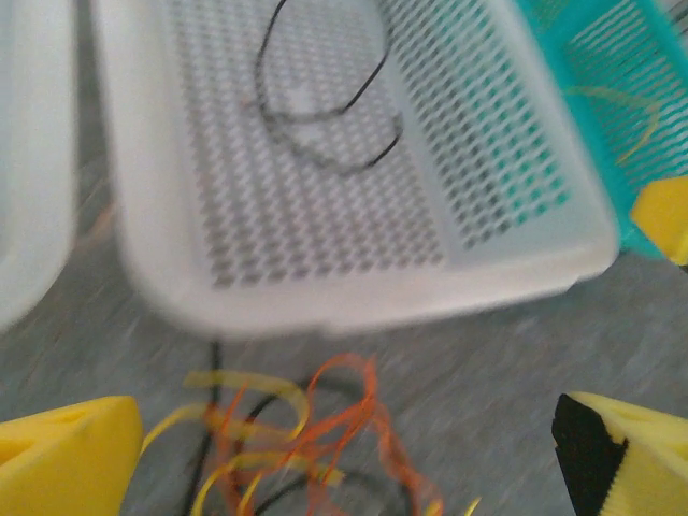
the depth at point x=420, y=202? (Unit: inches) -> 13.0 in
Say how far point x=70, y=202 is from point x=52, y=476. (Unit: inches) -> 3.5 in
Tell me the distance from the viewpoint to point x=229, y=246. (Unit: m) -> 0.249 m
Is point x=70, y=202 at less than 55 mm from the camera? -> no
